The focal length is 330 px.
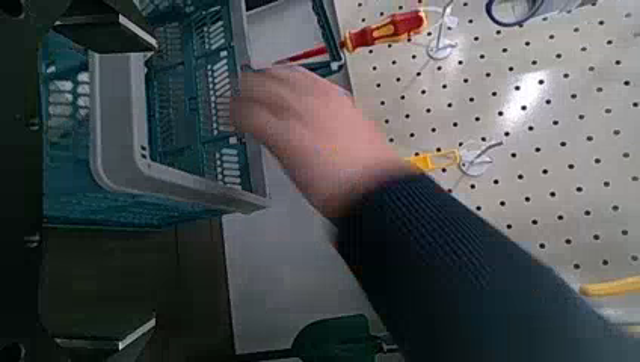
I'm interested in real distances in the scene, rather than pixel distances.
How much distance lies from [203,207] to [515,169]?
1.238 feet

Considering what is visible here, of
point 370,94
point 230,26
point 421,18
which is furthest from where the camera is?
point 370,94

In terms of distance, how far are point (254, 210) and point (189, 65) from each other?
0.721 ft

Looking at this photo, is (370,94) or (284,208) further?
(284,208)

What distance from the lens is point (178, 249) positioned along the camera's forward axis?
43.3cm

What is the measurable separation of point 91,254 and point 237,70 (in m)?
0.26

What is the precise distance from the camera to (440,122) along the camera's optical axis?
44.5cm

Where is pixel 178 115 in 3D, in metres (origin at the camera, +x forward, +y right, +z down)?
(0.415, -0.182, -0.087)

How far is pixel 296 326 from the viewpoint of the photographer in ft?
1.59

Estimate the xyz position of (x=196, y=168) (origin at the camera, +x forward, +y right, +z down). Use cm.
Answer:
(39.2, -14.9, -1.8)

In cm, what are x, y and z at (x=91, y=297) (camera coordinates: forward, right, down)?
(29.9, -21.3, 10.6)

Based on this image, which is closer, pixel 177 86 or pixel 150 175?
pixel 150 175

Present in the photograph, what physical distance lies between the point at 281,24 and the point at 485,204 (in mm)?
452

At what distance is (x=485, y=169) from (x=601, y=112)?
152mm

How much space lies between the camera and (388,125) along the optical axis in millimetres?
463

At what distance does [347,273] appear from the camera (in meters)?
0.48

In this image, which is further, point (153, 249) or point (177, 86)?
point (177, 86)

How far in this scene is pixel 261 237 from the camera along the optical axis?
523 mm

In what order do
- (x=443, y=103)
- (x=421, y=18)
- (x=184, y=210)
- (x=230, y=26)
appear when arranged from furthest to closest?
(x=443, y=103)
(x=230, y=26)
(x=421, y=18)
(x=184, y=210)

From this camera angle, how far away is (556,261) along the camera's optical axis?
1.250 feet

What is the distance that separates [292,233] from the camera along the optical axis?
51.0cm

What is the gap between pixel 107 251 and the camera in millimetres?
324

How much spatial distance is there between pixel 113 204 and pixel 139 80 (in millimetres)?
121
